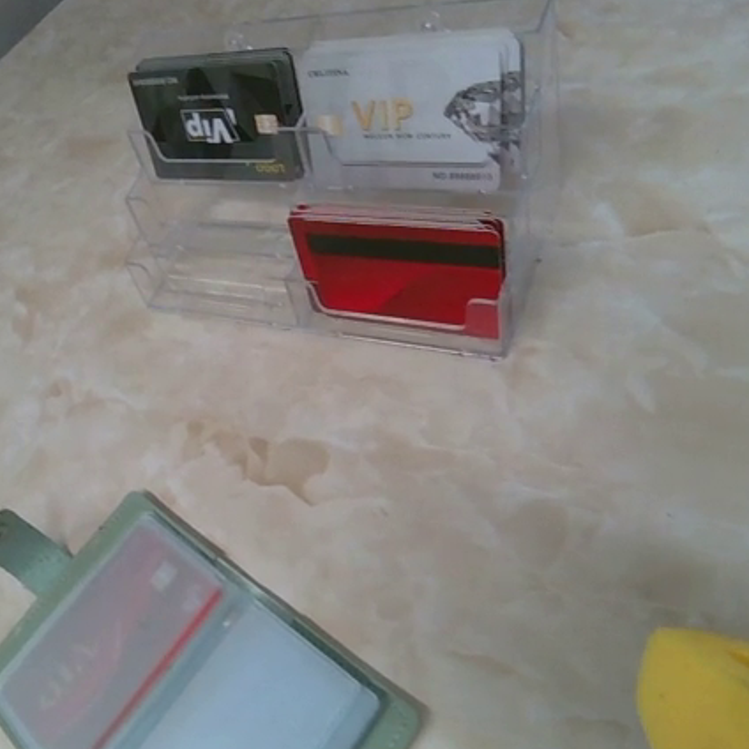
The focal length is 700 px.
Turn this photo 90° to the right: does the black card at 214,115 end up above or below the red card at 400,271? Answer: Above.
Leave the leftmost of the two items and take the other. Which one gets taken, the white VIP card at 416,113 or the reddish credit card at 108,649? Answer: The white VIP card.
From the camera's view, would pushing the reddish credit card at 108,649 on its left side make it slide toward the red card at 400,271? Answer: Yes.
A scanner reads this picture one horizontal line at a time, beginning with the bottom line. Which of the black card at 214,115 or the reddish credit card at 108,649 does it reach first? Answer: The reddish credit card.
